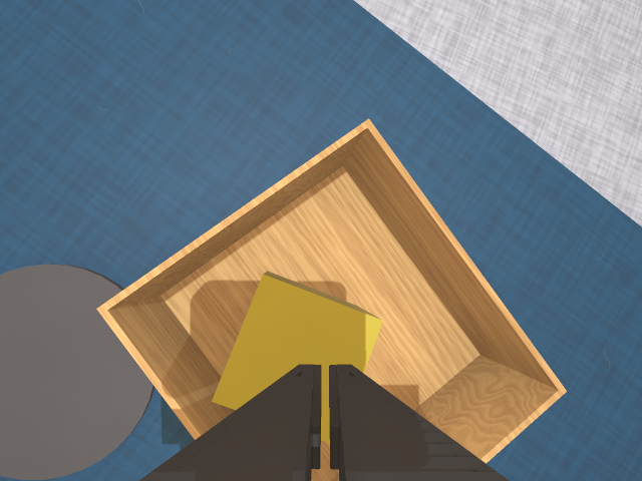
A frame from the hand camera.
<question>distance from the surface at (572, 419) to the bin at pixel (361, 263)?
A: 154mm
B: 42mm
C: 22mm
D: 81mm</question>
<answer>A: 154mm</answer>
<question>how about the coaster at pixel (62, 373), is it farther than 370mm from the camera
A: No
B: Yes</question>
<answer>A: No</answer>
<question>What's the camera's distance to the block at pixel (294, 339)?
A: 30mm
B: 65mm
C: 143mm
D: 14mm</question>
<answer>C: 143mm</answer>
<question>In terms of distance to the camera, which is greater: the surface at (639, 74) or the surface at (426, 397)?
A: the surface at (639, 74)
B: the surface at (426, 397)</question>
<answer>A: the surface at (639, 74)</answer>
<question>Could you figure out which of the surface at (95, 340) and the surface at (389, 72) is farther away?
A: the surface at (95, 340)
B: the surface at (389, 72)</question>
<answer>B: the surface at (389, 72)</answer>
